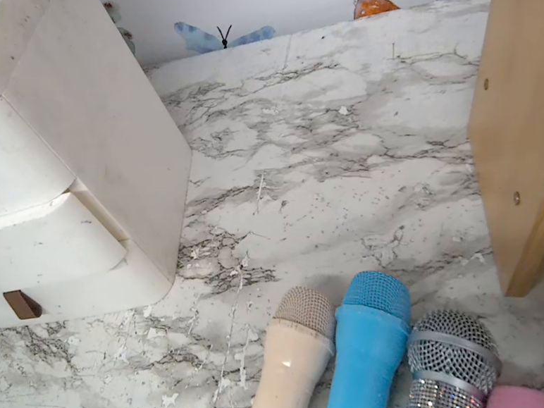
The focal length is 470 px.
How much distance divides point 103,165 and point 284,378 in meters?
0.197

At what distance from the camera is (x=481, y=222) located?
0.392 m

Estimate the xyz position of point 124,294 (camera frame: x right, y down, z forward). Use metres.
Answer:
(-0.137, 0.077, 0.421)

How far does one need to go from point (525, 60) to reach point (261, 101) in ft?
1.029

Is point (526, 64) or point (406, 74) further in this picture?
point (406, 74)

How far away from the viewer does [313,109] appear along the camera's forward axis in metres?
0.520

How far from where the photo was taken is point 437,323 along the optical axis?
1.008ft

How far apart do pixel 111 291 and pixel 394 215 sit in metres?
0.254

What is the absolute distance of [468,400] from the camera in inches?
11.38

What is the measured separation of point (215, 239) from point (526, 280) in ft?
0.820

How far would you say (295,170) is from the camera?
0.479 meters

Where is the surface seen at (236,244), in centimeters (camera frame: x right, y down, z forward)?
(-3.7, 3.4, 44.9)

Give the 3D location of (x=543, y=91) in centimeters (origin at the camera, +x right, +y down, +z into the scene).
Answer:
(13.4, -5.4, 26.0)

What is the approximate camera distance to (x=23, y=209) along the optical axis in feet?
1.047

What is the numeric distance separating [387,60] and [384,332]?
0.307 m

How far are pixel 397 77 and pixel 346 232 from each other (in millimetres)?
181

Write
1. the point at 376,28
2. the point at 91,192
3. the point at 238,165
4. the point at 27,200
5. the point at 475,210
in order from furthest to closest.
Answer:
the point at 376,28
the point at 238,165
the point at 475,210
the point at 91,192
the point at 27,200

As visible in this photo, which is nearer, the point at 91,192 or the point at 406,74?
the point at 91,192

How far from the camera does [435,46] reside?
51.8 cm

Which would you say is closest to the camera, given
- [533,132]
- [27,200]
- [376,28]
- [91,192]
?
[533,132]

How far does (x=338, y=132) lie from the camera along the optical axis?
490 mm

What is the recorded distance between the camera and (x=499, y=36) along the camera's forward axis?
1.102ft

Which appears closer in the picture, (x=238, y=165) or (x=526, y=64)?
(x=526, y=64)
